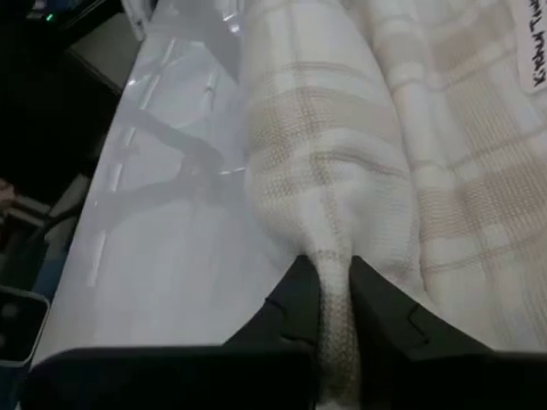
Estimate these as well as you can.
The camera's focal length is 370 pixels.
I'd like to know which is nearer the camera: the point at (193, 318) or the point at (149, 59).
The point at (193, 318)
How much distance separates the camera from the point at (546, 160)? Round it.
13 cm
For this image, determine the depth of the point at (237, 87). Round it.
26 cm
